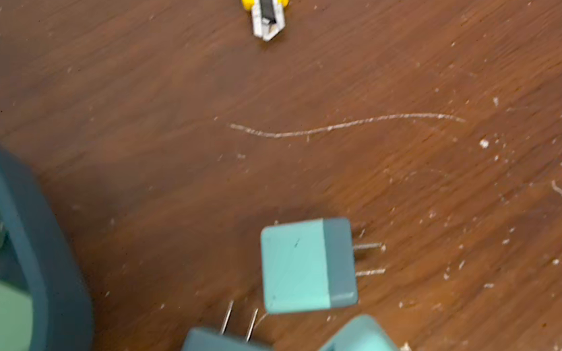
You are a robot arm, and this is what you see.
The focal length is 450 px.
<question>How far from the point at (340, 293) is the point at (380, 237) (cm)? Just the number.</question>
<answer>4.5</answer>
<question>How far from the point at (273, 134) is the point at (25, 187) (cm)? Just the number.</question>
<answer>12.2</answer>
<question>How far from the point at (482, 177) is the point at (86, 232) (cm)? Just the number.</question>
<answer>22.3</answer>
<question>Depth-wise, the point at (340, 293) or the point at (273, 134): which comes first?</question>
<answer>point at (340, 293)</answer>
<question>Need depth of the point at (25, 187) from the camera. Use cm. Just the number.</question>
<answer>23.3</answer>
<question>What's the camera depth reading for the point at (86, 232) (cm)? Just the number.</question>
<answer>26.8</answer>
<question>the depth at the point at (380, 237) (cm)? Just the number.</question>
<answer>24.8</answer>
